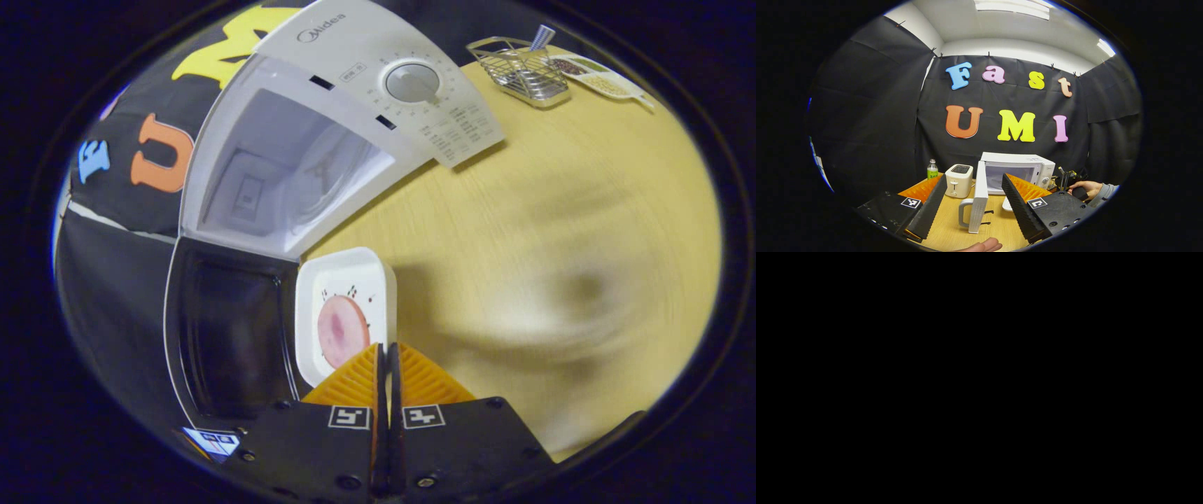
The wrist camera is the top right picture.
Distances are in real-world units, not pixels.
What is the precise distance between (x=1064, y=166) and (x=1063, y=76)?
113.1cm

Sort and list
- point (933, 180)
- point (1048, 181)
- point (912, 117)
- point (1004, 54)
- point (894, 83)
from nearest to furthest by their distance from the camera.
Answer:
point (933, 180) → point (1048, 181) → point (894, 83) → point (912, 117) → point (1004, 54)

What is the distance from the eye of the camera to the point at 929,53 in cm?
78.1

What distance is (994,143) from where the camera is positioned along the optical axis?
86.4 centimetres

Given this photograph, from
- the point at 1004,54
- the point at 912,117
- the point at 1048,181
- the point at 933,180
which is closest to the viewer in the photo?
the point at 933,180

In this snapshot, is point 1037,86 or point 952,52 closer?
point 1037,86

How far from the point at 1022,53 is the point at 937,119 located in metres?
1.27

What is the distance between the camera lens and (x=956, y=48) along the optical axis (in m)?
1.04

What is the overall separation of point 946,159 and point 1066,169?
1120 millimetres

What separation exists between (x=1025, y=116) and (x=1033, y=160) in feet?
1.58

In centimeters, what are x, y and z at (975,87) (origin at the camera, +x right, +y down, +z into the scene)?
(-2.4, -39.6, 92.5)

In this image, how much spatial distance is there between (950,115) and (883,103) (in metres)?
0.53

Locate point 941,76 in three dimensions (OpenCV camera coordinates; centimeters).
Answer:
(-33.9, -54.6, 90.8)

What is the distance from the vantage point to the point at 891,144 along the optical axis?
1.968 feet

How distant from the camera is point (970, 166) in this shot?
0.62 metres

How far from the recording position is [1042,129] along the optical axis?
85.1cm

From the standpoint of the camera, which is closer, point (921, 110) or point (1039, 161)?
point (1039, 161)

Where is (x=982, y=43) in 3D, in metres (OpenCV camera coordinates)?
(0.052, -1.270, 1.066)

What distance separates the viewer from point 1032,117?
0.88 m

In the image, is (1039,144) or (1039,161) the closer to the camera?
(1039,161)

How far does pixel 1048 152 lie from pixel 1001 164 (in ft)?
1.95

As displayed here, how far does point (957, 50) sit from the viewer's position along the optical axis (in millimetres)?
1038

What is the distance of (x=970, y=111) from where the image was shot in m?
0.89
